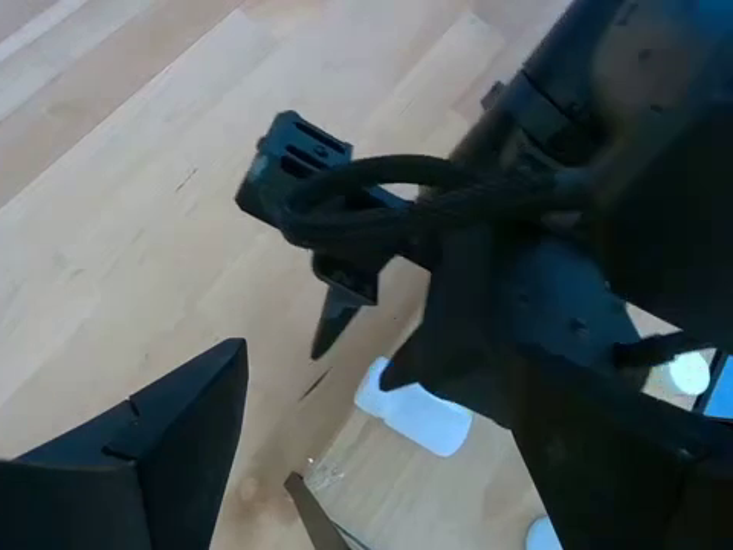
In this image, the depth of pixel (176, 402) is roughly 0.071m.
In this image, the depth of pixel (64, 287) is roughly 0.308m.
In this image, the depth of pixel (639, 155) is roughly 0.089m.
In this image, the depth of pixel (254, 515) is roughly 0.306m.
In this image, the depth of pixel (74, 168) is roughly 0.328m.
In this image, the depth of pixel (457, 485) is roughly 0.303m.
